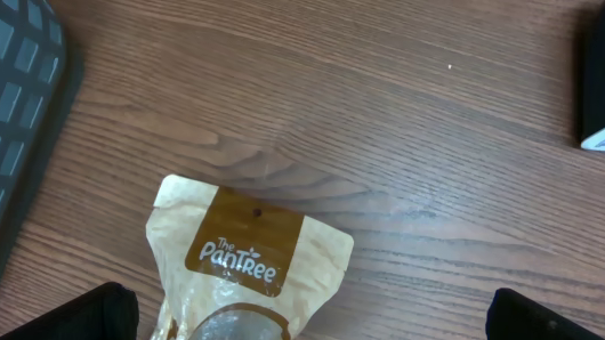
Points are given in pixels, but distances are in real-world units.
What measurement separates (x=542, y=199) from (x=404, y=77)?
147 millimetres

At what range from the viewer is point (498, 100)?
0.987 feet

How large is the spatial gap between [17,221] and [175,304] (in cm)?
16.3

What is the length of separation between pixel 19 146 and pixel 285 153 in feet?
0.635

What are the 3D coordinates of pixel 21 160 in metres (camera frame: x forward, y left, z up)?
(0.274, 0.207, 0.007)

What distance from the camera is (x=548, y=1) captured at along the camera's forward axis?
12.16 inches

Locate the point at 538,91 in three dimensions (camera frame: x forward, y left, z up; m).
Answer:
(0.300, -0.194, 0.064)

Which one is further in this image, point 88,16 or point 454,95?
point 88,16

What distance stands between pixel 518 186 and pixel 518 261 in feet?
0.193

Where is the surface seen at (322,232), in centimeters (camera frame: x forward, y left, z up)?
(28.0, -1.5, -4.7)

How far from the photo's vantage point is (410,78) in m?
0.308

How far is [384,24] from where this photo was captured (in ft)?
1.037

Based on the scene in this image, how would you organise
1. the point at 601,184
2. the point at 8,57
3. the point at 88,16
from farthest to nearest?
the point at 88,16, the point at 601,184, the point at 8,57

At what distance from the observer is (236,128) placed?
312 mm

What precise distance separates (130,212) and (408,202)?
227 millimetres

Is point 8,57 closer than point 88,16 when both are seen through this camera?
Yes

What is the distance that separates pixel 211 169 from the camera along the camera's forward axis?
0.308 m

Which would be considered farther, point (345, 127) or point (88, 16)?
point (88, 16)

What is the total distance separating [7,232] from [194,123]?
16.7cm

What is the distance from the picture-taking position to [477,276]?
28.3 cm

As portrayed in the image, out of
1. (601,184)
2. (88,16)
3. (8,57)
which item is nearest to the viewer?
(8,57)

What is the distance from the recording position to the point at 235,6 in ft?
1.074

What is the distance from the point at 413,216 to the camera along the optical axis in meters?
0.293
